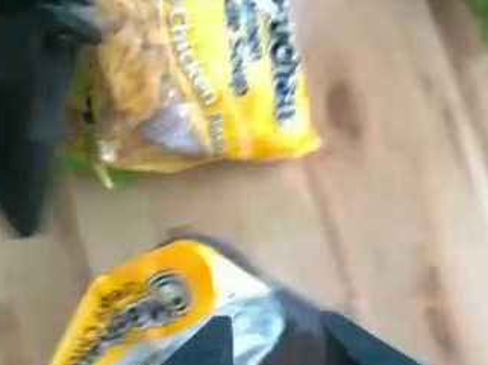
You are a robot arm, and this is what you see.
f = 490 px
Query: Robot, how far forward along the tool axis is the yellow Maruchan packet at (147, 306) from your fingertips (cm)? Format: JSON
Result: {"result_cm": 4.9}
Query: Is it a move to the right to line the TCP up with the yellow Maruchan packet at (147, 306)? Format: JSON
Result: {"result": false}
